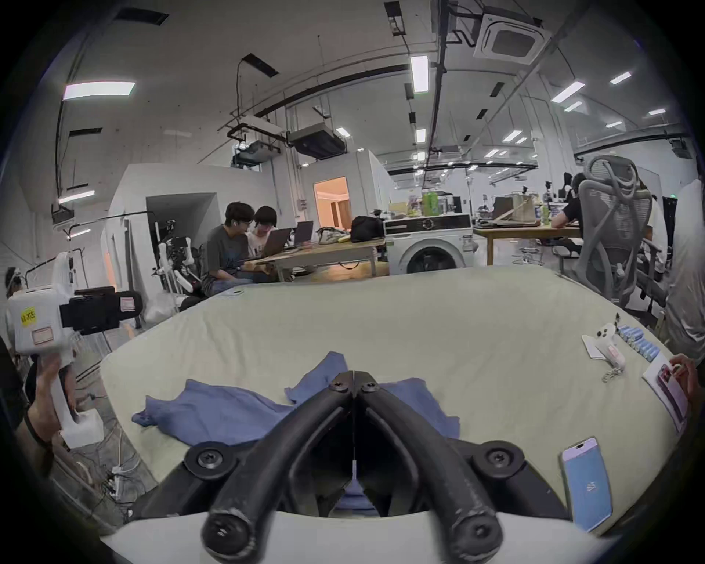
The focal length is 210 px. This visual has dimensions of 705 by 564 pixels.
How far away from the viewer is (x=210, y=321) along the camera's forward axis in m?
0.758

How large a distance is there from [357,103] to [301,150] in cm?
289.2

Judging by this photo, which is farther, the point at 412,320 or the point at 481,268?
the point at 481,268

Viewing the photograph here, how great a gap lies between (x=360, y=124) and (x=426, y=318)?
8629mm

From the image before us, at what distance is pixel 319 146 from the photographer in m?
4.896

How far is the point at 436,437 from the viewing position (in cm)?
6.2

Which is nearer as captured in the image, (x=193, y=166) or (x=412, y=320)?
(x=412, y=320)

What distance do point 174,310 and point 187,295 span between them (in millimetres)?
468

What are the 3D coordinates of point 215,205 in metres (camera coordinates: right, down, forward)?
(-3.400, -1.897, 4.240)

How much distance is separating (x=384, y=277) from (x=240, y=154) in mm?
5901

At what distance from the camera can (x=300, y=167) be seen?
19.670 feet

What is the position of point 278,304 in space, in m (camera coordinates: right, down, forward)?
(-0.325, 0.099, 0.877)

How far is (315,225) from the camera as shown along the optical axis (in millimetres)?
6480

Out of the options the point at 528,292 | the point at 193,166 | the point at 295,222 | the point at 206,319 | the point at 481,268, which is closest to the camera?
the point at 528,292

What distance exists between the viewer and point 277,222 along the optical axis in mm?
6092

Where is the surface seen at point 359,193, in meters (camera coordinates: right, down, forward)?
(0.206, -2.679, 5.926)

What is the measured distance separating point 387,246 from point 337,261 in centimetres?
35.5

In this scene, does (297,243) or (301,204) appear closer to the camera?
(297,243)

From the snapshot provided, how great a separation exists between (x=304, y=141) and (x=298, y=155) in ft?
5.029

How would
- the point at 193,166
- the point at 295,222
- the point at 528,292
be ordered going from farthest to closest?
the point at 295,222 → the point at 193,166 → the point at 528,292

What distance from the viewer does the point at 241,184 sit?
15.810 feet

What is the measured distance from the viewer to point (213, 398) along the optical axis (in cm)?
33.0

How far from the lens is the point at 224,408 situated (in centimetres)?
30.9
